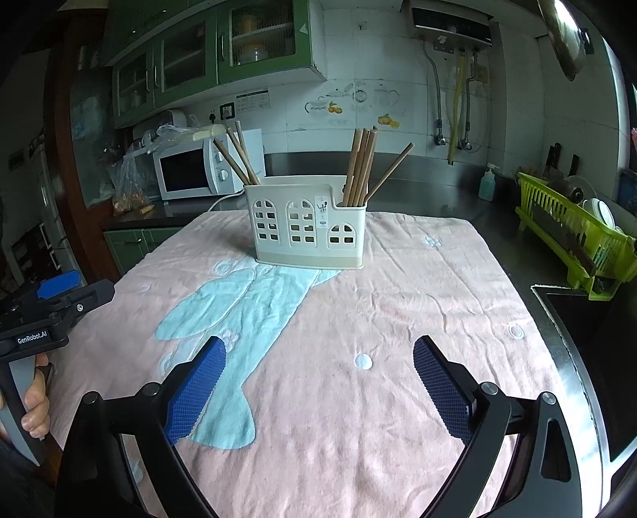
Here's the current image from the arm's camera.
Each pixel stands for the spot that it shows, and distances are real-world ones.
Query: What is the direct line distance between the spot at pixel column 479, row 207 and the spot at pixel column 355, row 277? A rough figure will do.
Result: 28 in
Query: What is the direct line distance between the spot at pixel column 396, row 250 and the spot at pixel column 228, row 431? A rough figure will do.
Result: 16 in
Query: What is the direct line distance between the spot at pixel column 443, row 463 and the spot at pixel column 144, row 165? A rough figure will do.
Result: 59 in
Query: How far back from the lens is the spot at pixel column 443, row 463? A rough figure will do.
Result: It's roughly 6 in from the lens.
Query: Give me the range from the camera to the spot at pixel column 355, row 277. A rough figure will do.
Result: I'd estimate 15 in.
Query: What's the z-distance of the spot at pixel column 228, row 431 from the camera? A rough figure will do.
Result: Looks like 7 in.
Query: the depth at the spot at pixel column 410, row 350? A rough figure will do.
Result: Somewhere near 10 in.
